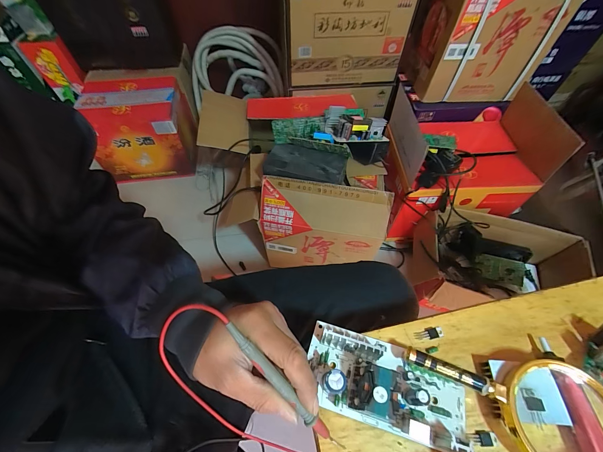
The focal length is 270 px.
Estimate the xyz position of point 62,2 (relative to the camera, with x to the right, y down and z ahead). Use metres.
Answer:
(-0.738, -0.690, 0.849)

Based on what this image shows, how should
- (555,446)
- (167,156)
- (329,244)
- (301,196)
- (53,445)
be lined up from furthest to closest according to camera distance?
(167,156)
(329,244)
(301,196)
(555,446)
(53,445)

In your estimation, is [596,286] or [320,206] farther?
[320,206]

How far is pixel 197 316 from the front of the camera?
25.2 cm

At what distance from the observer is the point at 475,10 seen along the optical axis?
0.68 metres

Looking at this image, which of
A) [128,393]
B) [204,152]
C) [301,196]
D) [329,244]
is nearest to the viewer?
[128,393]

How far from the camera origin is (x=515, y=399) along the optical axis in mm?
237

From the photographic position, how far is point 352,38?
84.0 cm

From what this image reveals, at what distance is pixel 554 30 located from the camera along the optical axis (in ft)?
2.38

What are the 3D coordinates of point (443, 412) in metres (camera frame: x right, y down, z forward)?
(0.125, 0.164, 0.243)

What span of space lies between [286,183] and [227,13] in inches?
36.15

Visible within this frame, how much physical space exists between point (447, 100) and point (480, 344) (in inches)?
32.98

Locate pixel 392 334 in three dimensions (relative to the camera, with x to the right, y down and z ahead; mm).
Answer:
(95, 112, 286)

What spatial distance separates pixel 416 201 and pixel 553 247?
0.42 metres

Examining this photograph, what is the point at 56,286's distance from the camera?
0.769 feet

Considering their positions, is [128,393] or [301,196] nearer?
[128,393]

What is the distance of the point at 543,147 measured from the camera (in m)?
0.74

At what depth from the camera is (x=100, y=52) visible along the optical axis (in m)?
0.97

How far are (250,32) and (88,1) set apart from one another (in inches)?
20.58

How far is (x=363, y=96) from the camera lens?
100.2cm

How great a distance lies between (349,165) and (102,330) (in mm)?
616

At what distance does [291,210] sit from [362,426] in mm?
481
